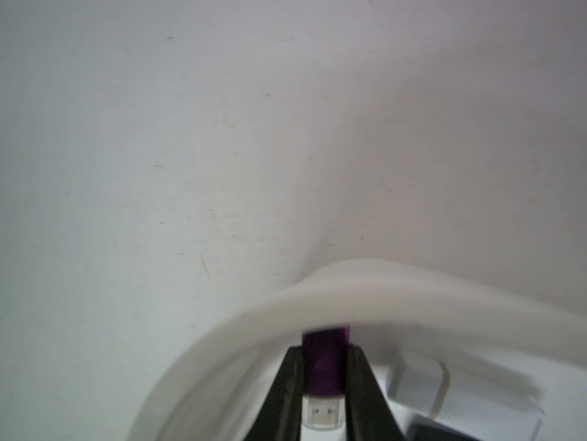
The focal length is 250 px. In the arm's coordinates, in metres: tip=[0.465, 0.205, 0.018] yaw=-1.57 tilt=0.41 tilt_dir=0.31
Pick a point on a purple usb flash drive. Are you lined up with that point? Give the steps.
Purple usb flash drive: pixel (325, 366)
Going straight down, the gripper lands at: (317, 361)
Error right in the picture ≈ 0.004 m
Error up in the picture ≈ 0.005 m, after correcting for the viewing angle (in raw pixels, the point is below the landing spot)
Picture right, in the arm's axes = (cos(yaw), sin(yaw)) = (cos(-1.57), sin(-1.57)) = (0.001, -1.000)
Picture up, in the arm's axes = (-sin(yaw), cos(yaw)) = (1.000, 0.001)
Move = error right × picture right + error up × picture up = 0.004 × (0.001, -1.000) + 0.005 × (1.000, 0.001) = (0.005, -0.004) m
Target = tip + move = (0.465, 0.205) + (0.005, -0.004) = (0.470, 0.201) m
Distance to move = √(0.005² + (-0.004)²) = 0.006 m
Lined up (within 0.02 m)? 0.006 < 0.02, so yes
